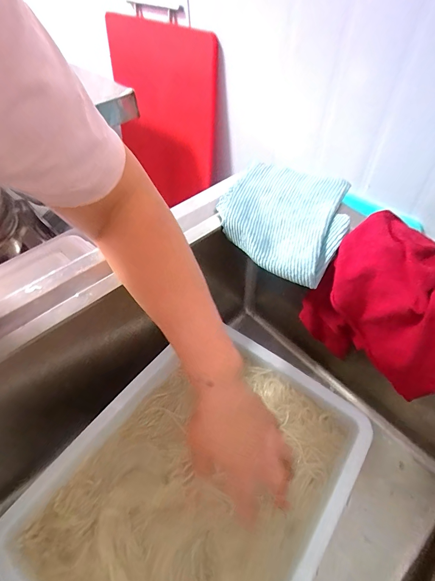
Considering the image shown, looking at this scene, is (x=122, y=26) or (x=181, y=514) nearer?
(x=181, y=514)

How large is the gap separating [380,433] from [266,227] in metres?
0.350

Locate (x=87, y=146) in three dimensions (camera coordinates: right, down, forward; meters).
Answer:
(-0.088, -0.097, 0.216)

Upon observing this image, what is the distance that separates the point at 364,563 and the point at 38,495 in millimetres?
396

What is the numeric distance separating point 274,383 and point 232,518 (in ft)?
0.543

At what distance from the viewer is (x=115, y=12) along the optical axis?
79.9cm

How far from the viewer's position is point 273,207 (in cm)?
42.8

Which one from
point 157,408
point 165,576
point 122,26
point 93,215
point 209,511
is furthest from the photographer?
point 122,26

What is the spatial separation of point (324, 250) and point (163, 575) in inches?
14.90

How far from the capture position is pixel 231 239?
41.0 cm

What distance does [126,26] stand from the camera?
0.798m

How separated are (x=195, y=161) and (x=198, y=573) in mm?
844

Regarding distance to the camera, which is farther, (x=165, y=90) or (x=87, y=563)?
(x=165, y=90)

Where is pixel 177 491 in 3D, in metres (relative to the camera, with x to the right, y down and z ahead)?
(-0.047, 0.234, 0.374)

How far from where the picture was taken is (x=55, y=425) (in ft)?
1.651

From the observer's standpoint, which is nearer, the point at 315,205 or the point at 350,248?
the point at 350,248

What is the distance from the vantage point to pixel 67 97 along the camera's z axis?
196mm

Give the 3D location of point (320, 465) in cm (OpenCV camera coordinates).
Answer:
(12.4, 20.9, 38.3)

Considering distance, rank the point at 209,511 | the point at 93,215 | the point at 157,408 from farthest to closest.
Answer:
the point at 157,408, the point at 209,511, the point at 93,215

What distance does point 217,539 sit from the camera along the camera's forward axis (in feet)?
1.118

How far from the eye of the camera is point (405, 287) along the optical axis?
12.78 inches

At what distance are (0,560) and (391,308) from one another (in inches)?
18.49

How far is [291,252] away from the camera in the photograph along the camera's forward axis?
1.262 feet
